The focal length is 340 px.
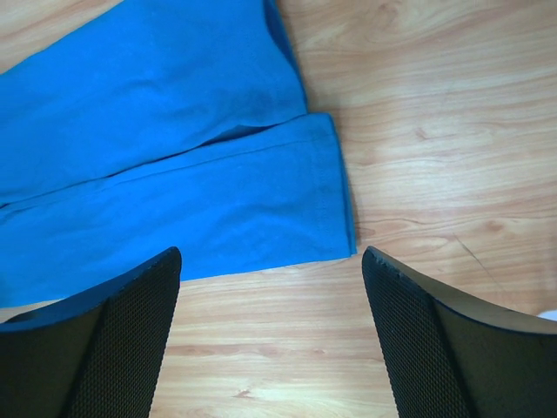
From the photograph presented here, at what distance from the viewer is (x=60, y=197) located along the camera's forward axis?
1.002 ft

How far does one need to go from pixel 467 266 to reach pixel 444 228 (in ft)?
0.117

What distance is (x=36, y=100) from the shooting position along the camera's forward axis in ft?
0.885

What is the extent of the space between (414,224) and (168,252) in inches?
7.16

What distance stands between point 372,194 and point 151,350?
0.181m

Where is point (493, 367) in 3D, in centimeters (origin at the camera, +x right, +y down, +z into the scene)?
(4.0, 2.9, 6.0)

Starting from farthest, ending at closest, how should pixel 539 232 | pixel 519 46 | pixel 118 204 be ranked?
pixel 118 204
pixel 539 232
pixel 519 46

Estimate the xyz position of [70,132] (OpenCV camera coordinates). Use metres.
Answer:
(-0.169, -0.062, 0.276)

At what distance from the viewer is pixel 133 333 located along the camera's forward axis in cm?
9.7

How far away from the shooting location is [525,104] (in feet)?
0.653

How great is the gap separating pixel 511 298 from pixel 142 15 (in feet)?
1.081

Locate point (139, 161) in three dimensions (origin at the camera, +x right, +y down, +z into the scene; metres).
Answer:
(-0.109, -0.037, 0.272)

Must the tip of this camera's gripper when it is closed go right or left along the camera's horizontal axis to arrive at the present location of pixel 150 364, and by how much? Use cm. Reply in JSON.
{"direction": "left", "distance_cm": 4.0}

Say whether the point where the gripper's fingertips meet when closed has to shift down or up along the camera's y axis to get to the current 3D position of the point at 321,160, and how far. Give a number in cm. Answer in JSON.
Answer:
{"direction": "up", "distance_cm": 5.3}

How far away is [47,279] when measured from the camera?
354mm

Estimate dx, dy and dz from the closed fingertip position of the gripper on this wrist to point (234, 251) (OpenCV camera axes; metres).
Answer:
(-0.032, 0.016, 0.131)

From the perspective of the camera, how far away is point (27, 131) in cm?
28.5

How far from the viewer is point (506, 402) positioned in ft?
0.199

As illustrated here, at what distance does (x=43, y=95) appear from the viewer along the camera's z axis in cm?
26.6

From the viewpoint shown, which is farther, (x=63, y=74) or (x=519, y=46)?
(x=63, y=74)

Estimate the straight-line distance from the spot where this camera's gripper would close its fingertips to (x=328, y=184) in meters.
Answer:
0.103

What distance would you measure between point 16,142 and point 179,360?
265 millimetres

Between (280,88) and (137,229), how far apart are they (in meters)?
0.177

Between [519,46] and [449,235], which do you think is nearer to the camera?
[519,46]

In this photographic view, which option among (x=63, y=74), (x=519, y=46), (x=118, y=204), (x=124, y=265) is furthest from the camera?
(x=124, y=265)

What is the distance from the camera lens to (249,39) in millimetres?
214
